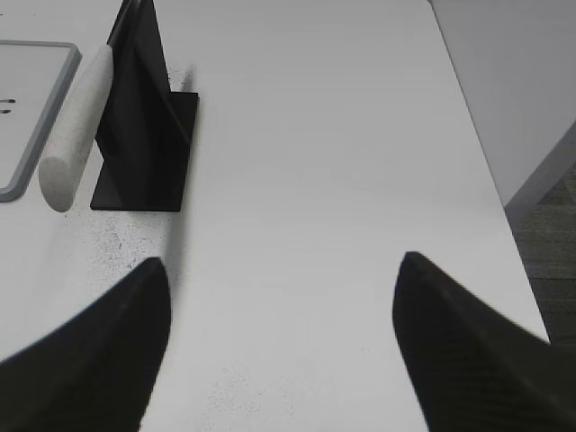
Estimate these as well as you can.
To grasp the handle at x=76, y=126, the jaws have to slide left.
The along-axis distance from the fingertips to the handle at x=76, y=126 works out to 0.157 metres.
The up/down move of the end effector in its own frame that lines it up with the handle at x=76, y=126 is 0.005 metres up.
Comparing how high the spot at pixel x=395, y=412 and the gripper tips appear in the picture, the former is lower.
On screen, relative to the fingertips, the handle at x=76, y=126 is higher.
